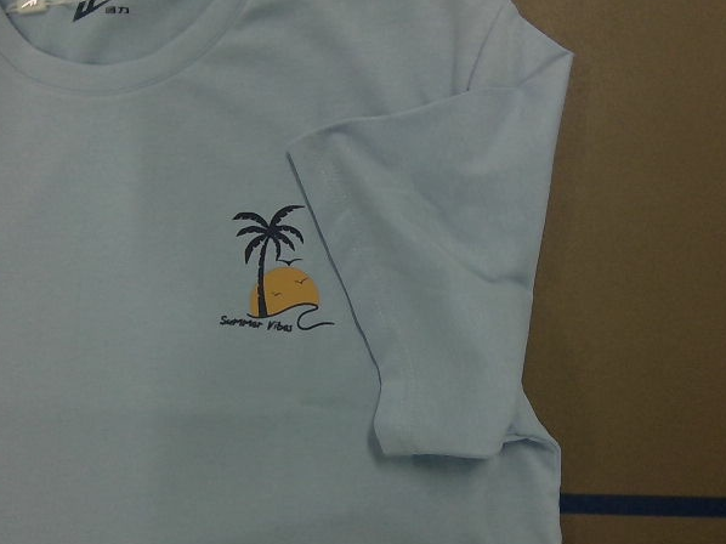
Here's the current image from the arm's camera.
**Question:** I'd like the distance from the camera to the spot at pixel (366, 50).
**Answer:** 31.7cm

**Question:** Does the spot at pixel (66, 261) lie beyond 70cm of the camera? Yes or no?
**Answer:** no

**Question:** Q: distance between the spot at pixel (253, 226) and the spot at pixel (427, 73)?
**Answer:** 13.0cm

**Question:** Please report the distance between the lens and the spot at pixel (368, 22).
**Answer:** 31.9cm

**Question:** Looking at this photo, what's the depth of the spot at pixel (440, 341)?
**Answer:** 28.8cm

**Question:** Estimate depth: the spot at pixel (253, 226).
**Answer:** 31.0cm

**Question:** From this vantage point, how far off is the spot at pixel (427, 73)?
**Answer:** 31.4cm

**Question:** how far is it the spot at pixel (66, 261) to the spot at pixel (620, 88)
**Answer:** 32.1cm

